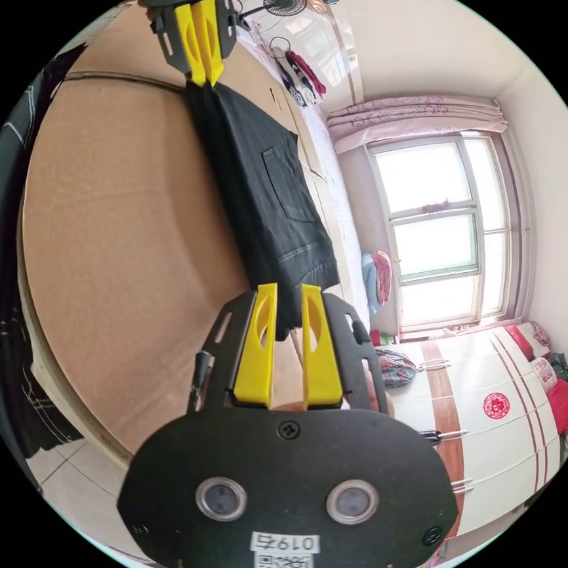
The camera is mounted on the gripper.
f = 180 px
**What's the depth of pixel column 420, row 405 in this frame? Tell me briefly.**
Pixel column 420, row 405 is at a depth of 2194 mm.

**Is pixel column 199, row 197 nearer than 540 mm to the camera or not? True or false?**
True

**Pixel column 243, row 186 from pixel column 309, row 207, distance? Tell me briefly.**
The distance from pixel column 243, row 186 to pixel column 309, row 207 is 324 mm.

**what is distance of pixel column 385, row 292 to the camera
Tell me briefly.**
The camera is separated from pixel column 385, row 292 by 3177 mm.

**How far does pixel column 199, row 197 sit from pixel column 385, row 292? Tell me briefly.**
The distance of pixel column 385, row 292 from pixel column 199, row 197 is about 3558 mm.

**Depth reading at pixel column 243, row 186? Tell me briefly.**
From the viewpoint of this photo, pixel column 243, row 186 is 332 mm away.

